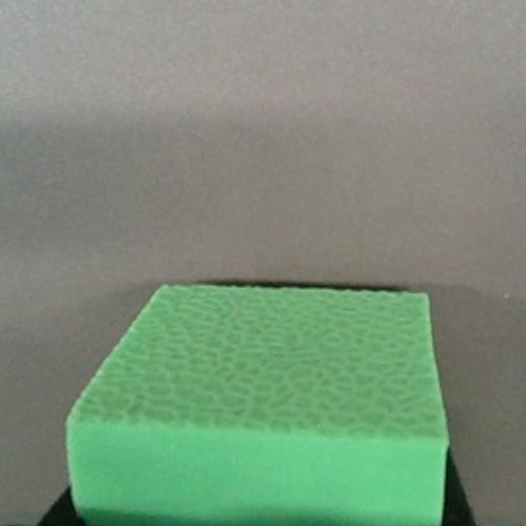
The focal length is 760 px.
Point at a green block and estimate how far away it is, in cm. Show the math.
Location: (259, 433)
Endpoints: (71, 479), (442, 479)
Span in the image = 442 - 71 = 371 px
Physical span ≈ 5.6 cm
Depth = focal length · physical span / span in the image = 760 · 5.6 / 371 = 11.5 cm
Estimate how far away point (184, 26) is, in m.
0.167
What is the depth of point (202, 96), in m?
0.171
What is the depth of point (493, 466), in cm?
18.7
